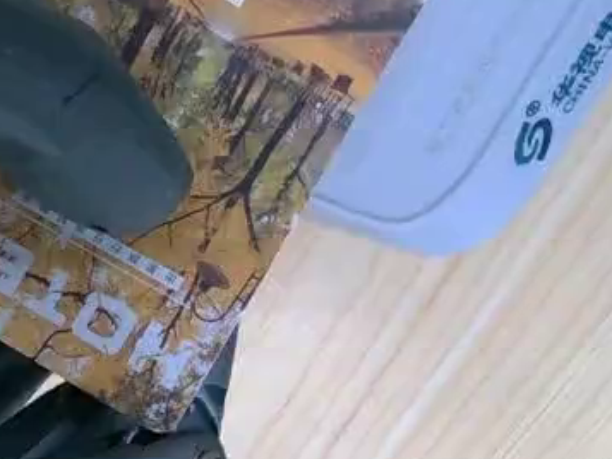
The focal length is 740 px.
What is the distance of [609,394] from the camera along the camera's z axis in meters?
0.206

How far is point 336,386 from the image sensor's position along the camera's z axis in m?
0.180

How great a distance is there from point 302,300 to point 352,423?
4.0 cm

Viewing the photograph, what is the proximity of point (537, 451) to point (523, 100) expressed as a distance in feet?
0.352

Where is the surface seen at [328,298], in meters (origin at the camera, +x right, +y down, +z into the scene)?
(0.004, 0.016, 0.169)

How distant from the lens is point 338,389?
7.10 inches

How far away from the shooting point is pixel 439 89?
13.7 centimetres

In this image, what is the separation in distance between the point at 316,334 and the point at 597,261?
6.7cm

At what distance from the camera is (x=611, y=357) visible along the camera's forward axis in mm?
200

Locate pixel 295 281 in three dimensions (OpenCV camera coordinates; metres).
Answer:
(-0.003, 0.012, 0.166)

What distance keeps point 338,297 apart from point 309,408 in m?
0.031

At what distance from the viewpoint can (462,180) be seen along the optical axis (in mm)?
151

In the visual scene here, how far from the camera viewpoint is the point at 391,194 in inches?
5.79

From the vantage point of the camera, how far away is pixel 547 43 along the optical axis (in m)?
0.141
